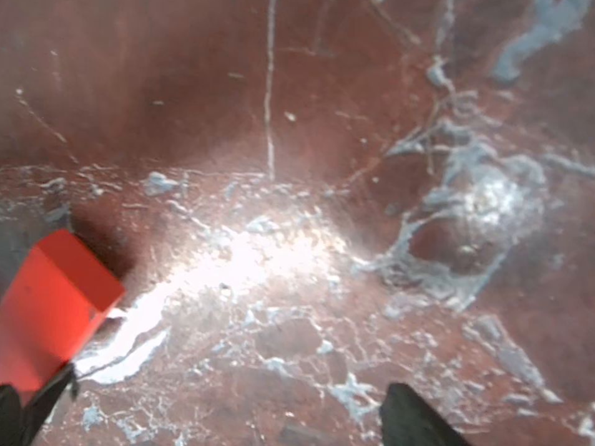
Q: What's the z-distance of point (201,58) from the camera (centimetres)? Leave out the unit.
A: 10.5
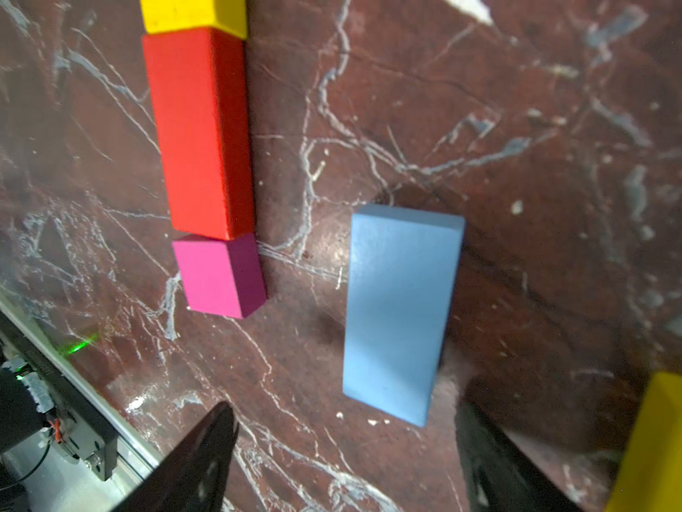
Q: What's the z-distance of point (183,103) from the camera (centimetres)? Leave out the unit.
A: 9.2
